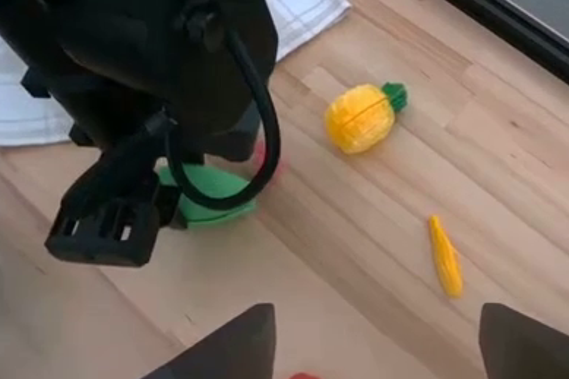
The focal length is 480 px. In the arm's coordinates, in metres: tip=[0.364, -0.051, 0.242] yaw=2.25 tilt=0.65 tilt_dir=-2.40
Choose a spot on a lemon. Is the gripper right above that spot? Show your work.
Lemon: at (359, 117)
Going straight down, the gripper lands at: (368, 359)
Gap right in the image ~ -0.006 m
Gap up in the image ~ 0.179 m
Image right, in the arm's axes = (cos(yaw), sin(yaw)) = (cos(2.25), sin(2.25)) = (-0.628, 0.778)
Image up, in the arm's axes = (-sin(yaw), cos(yaw)) = (-0.778, -0.628)
Move = gap right * image right + gap up * image up = -0.006 * (-0.628, 0.778) + 0.179 * (-0.778, -0.628) = (-0.135, -0.117) m
New position = tip + move = (0.364, -0.051) + (-0.135, -0.117) = (0.229, -0.168) m
Length of the move = sqrt((-0.135)**2 + (-0.117)**2) = 0.179 m
Lined up (within 0.02 m)? 0.179 >= 0.02, so no
